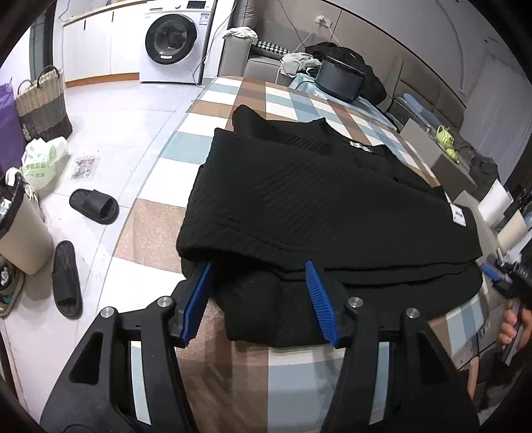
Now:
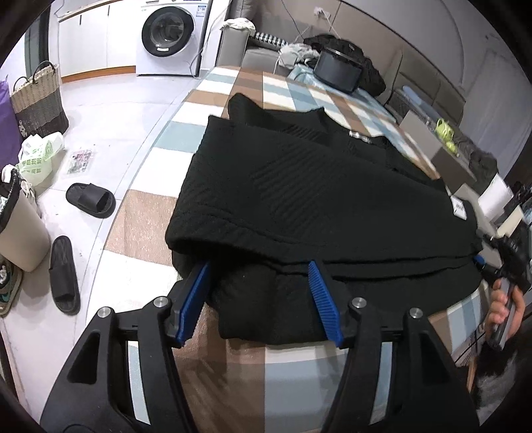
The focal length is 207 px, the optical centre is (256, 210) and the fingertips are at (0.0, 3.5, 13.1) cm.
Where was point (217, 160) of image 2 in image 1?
[226, 172]
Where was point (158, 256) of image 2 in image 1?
[167, 264]
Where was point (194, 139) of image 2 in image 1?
[200, 149]
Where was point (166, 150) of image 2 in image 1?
[173, 161]
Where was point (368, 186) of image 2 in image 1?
[366, 195]
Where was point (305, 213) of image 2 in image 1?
[306, 221]
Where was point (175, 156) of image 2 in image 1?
[182, 167]
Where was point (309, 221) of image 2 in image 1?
[309, 229]
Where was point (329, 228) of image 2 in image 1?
[328, 235]
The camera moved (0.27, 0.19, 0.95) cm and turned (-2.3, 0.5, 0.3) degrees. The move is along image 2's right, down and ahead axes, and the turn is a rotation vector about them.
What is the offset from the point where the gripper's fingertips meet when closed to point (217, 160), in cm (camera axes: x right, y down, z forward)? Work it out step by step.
Match in image 1: (226, 172)
Lens distortion: small
Corrected for the turn = (226, 172) rotated by (2.3, -0.5, -0.3) degrees = (224, 163)
Parallax in x = 224 - 217 = 7 px, too small to triangulate
Depth by eye: about 13.2 cm
Right of the camera: about -2.6 cm
Down from the camera: about -3.3 cm
Offset = (right, down, depth) - fingertips = (-2.6, -3.3, 13.2) - (0.0, 3.5, 13.1) = (-2.6, -6.8, 0.1) cm
Between the fingers? no
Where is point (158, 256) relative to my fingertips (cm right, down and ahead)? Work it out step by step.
Match in image 1: (167, 264)
Lens distortion: too large to triangulate
Depth by eye: about 16.0 cm
Right of the camera: about -8.4 cm
Down from the camera: about 3.9 cm
Offset = (right, down, depth) - fingertips = (-8.4, 3.9, 16.0) - (0.0, 3.5, 13.1) = (-8.4, 0.4, 2.9) cm
Between the fingers? no
